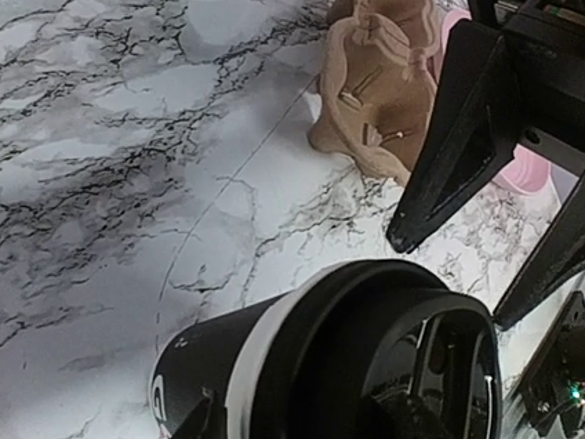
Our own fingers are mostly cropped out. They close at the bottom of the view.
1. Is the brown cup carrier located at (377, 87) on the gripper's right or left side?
right
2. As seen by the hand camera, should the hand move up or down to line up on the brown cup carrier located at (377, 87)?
up
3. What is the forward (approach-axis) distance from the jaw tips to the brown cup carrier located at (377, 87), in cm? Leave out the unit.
24.9
